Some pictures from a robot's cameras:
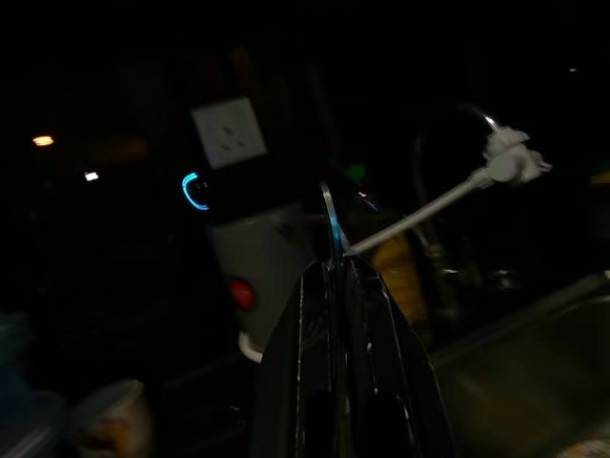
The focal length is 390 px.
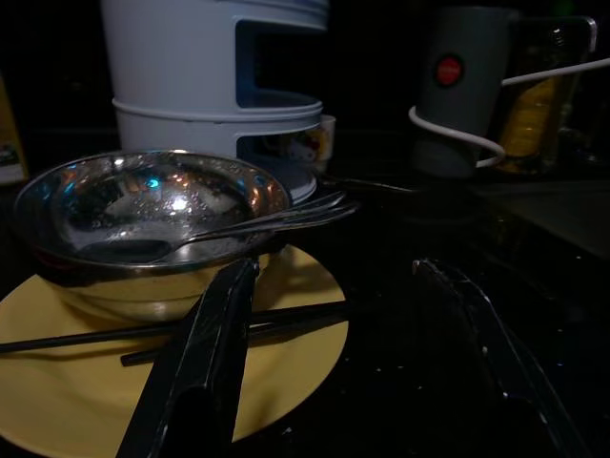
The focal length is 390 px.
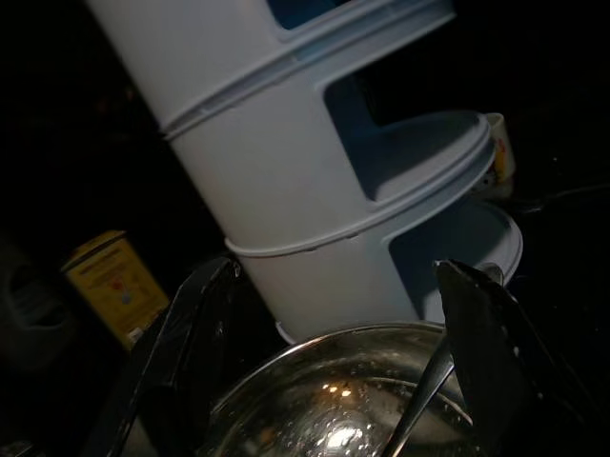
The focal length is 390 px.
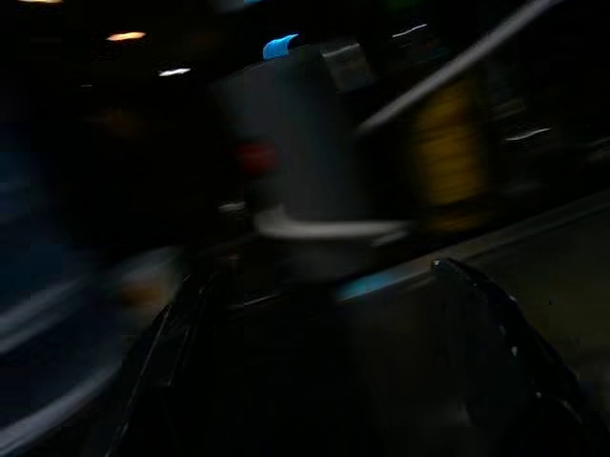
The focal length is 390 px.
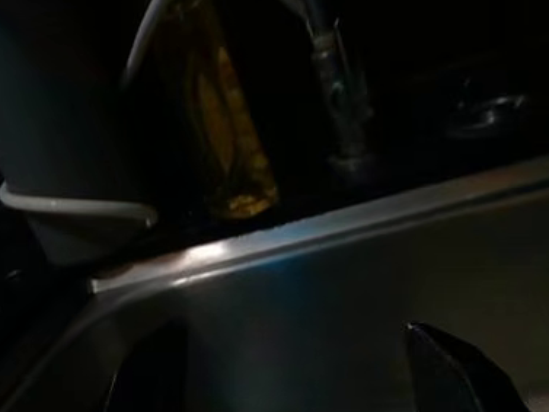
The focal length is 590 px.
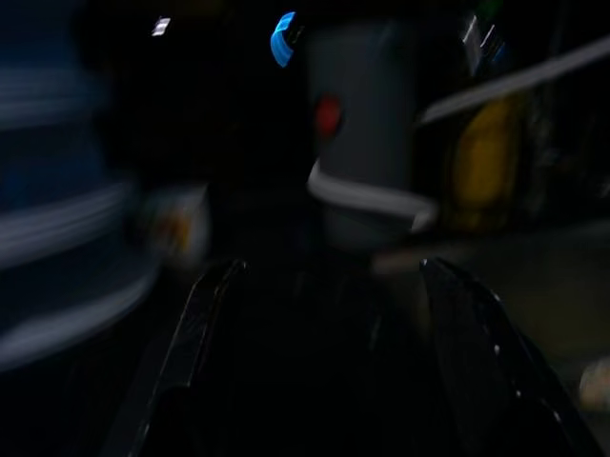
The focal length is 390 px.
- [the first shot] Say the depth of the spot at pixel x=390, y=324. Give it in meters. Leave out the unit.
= 0.075
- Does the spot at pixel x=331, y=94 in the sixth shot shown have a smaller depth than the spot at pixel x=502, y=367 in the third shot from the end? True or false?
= False
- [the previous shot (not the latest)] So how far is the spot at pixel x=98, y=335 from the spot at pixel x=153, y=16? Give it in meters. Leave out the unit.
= 0.248
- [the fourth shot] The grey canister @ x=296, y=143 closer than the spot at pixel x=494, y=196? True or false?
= True
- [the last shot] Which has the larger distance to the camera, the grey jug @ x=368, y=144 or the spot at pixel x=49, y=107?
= grey jug @ x=368, y=144
